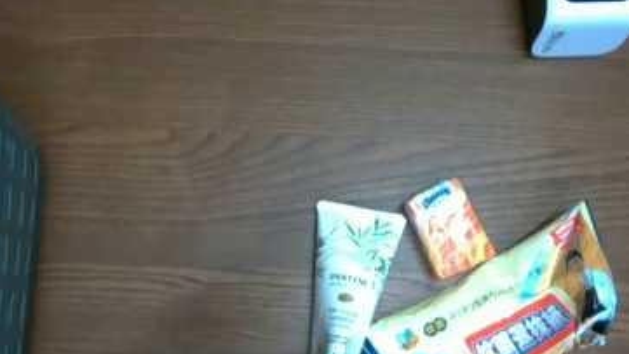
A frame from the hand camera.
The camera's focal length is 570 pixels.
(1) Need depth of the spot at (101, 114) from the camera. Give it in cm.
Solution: About 52 cm
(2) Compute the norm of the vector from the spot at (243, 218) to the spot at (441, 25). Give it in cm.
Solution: About 26 cm
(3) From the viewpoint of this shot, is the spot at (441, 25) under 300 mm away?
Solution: Nope
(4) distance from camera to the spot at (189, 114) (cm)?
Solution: About 52 cm
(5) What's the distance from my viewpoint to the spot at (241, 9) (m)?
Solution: About 0.55 m
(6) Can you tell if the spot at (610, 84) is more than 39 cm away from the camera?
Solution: Yep
